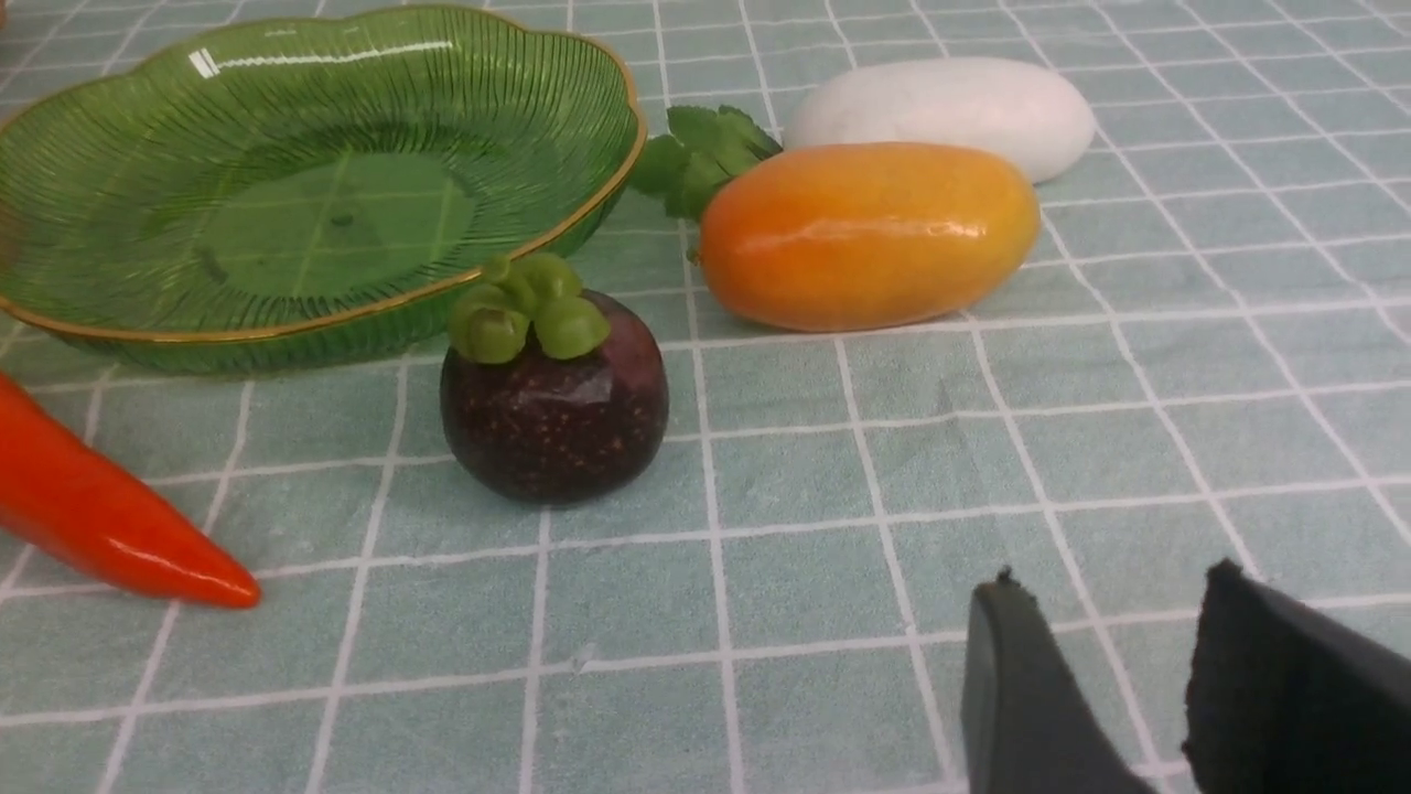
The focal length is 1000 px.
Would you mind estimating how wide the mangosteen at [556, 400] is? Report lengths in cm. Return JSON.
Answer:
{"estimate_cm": 6.6}
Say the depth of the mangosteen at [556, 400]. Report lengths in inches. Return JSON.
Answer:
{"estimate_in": 10.3}
